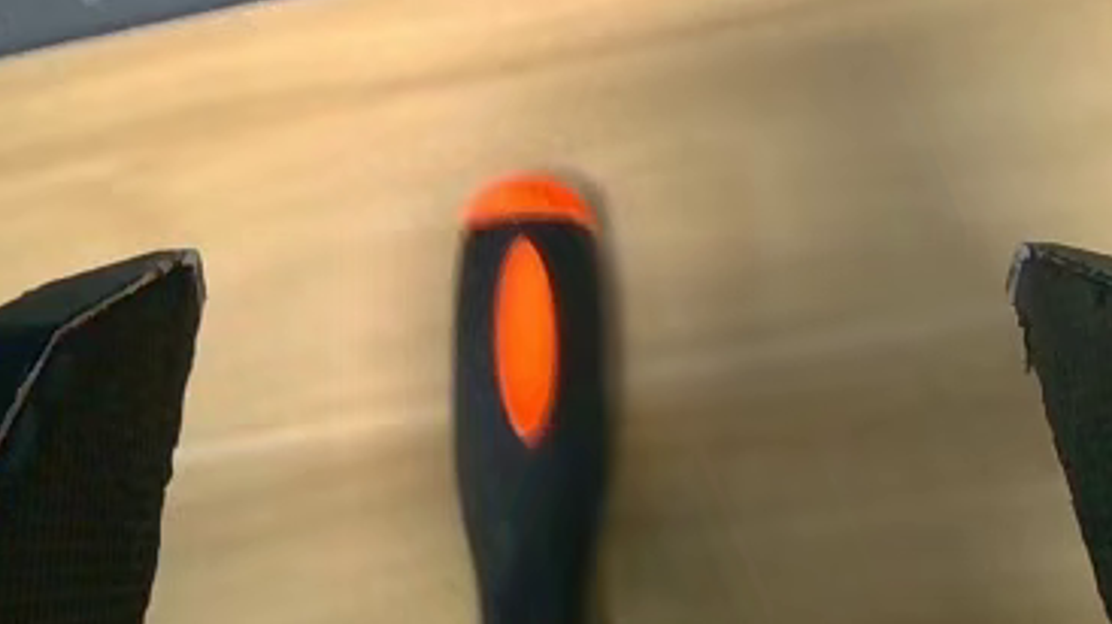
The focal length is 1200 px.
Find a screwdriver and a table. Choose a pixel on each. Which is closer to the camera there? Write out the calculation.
Screwdriver: pixel (531, 474), depth: about 18.7 cm
Table: pixel (895, 213), depth: about 21.3 cm
Compare the depths: 18.7 < 21.3
Closer to the camera: screwdriver
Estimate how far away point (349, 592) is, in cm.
19.9
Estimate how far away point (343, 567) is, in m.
0.201
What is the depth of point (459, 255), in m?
0.209
